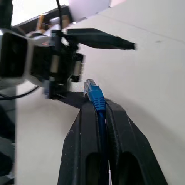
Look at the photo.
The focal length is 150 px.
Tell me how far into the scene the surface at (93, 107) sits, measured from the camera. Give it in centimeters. Estimated at 8.2 cm.
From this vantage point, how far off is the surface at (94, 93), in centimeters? 9.7 cm or so.
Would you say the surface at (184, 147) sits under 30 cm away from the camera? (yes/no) Yes
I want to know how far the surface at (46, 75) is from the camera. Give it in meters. Somewhere near 0.154 m.
